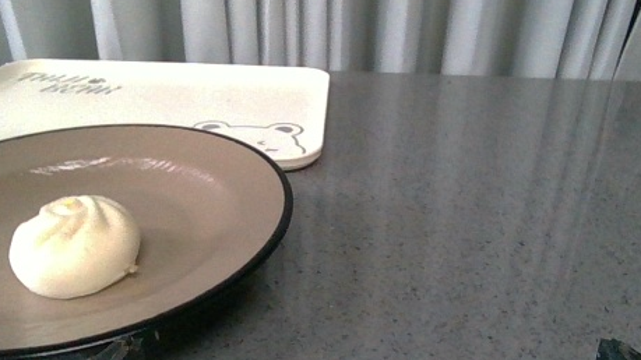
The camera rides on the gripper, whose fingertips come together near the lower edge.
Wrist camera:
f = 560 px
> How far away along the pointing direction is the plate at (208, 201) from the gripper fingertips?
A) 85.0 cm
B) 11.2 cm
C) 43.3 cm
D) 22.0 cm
D) 22.0 cm
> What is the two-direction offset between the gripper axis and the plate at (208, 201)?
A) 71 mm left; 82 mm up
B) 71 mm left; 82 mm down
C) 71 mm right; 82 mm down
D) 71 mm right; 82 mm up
B) 71 mm left; 82 mm down
